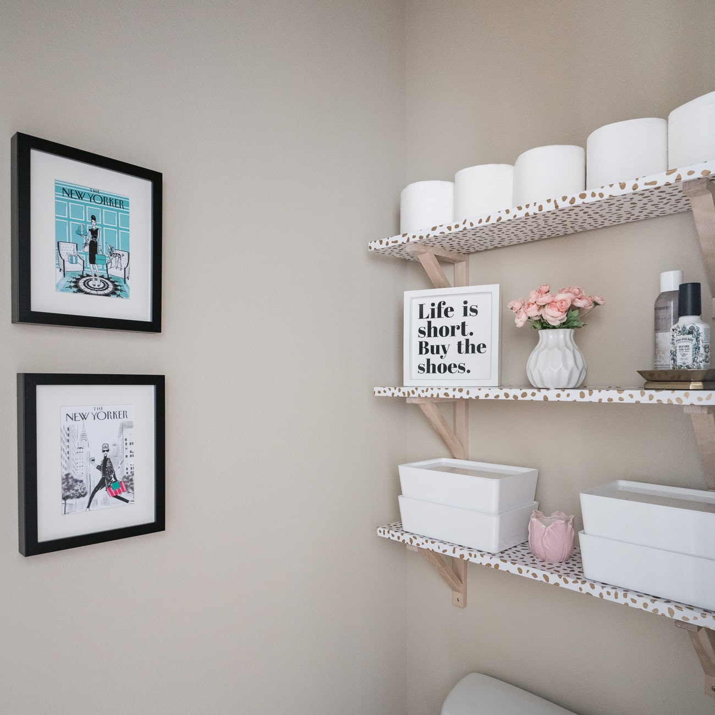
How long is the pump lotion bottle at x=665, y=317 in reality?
6.0 inches.
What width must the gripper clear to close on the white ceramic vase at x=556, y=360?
3.8 inches.
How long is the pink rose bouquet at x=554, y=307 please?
5.8 inches.
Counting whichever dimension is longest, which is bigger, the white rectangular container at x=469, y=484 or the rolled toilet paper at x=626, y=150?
The white rectangular container.
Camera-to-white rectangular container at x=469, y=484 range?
51.7 inches.
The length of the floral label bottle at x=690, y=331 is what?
4.9 inches.
